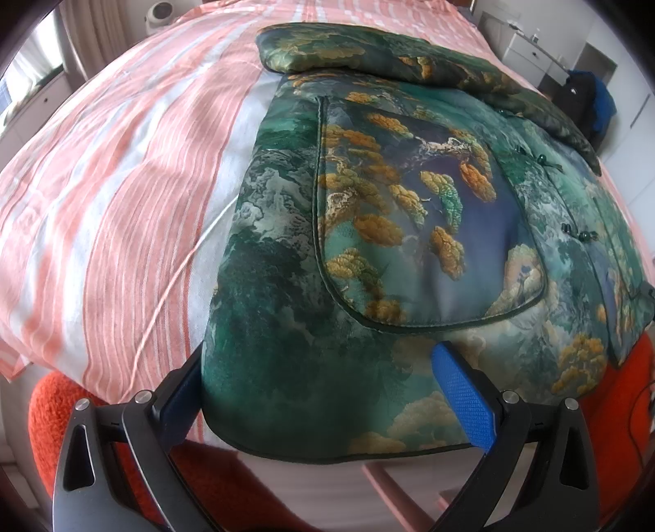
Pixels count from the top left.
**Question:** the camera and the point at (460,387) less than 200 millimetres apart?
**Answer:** yes

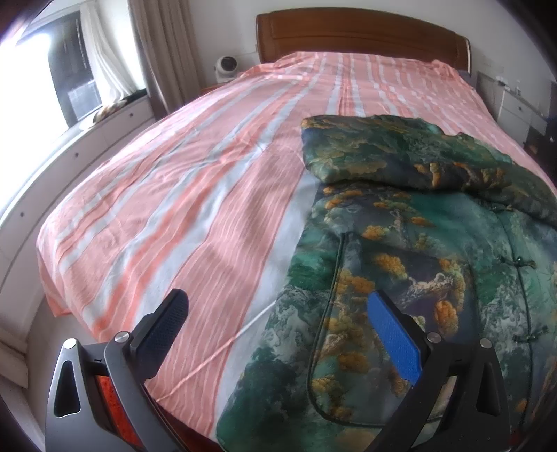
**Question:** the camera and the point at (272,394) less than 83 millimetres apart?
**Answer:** no

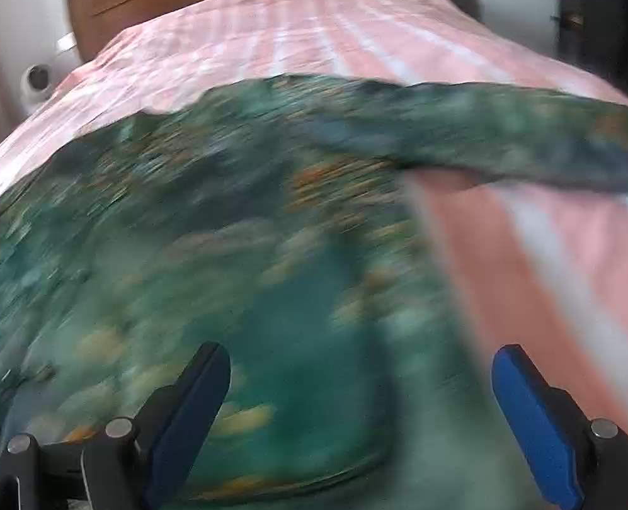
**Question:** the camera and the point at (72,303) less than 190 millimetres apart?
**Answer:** no

